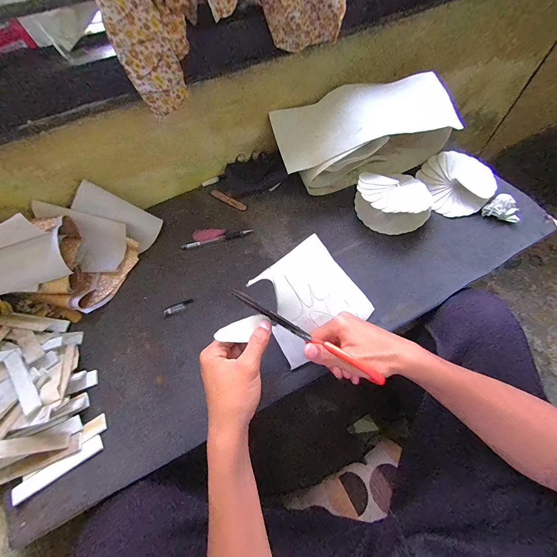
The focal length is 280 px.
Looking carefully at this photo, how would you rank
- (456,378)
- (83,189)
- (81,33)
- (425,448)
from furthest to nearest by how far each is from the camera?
1. (425,448)
2. (83,189)
3. (81,33)
4. (456,378)

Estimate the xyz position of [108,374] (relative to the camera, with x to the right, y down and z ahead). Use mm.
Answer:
(-257, 146, 419)

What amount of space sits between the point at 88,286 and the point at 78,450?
250mm

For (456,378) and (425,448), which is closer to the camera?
(456,378)

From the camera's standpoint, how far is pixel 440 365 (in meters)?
0.323

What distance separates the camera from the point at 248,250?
51.5 centimetres

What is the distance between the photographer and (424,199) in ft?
1.649

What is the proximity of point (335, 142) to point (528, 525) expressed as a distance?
656 mm

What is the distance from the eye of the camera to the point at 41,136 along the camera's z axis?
0.409 m

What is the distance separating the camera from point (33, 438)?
1.177 feet

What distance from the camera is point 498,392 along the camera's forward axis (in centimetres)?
32.4

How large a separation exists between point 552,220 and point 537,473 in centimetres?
44.1

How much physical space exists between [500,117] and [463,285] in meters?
0.974

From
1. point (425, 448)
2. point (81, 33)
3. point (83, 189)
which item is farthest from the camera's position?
point (425, 448)

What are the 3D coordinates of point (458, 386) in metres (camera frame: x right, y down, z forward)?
(0.209, 0.125, 0.322)

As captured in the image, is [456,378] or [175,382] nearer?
[456,378]

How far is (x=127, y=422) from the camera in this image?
1.258ft

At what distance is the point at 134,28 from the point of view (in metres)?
0.342

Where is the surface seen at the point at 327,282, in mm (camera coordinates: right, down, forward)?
(73, 6, 417)

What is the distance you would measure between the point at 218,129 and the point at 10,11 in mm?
288

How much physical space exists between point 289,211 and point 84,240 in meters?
0.376

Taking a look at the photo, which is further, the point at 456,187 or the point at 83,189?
the point at 456,187

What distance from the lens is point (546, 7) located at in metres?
0.665
